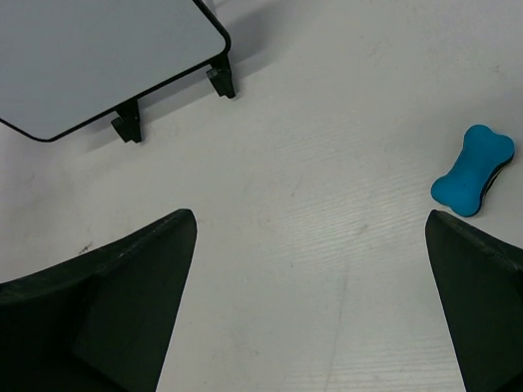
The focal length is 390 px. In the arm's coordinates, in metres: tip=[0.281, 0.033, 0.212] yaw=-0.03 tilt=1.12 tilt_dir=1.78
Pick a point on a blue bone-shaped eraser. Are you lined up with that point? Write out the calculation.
Blue bone-shaped eraser: at (459, 190)
Where the gripper would land if it went straight down: (414, 227)
Offset right in the image ≈ 0.040 m
Offset up in the image ≈ 0.027 m
Image right, in the arm's axes = (cos(yaw), sin(yaw)) = (cos(-0.03), sin(-0.03)) = (1.000, -0.030)
Image up, in the arm's axes = (-sin(yaw), cos(yaw)) = (0.030, 1.000)
Move = offset right * image right + offset up * image up = 0.040 * (1.000, -0.030) + 0.027 * (0.030, 1.000) = (0.041, 0.026) m
New position = tip + move = (0.281, 0.033) + (0.041, 0.026) = (0.322, 0.059) m
Distance to move = sqrt(0.041^2 + 0.026^2) = 0.049 m
Lined up (within 0.02 m)? 0.049 >= 0.02, so no
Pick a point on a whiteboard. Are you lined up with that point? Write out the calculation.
Whiteboard: at (98, 22)
Where the gripper would land if it went straight down: (414, 227)
Offset right in the image ≈ -0.265 m
Offset up in the image ≈ 0.193 m
Image right, in the arm's axes = (cos(yaw), sin(yaw)) = (cos(-0.03), sin(-0.03)) = (1.000, -0.030)
Image up, in the arm's axes = (-sin(yaw), cos(yaw)) = (0.030, 1.000)
Move = offset right * image right + offset up * image up = -0.265 * (1.000, -0.030) + 0.193 * (0.030, 1.000) = (-0.259, 0.201) m
New position = tip + move = (0.281, 0.033) + (-0.259, 0.201) = (0.022, 0.234) m
Distance to move = sqrt((-0.259)^2 + 0.201^2) = 0.328 m
Lined up (within 0.02 m)? 0.328 >= 0.02, so no
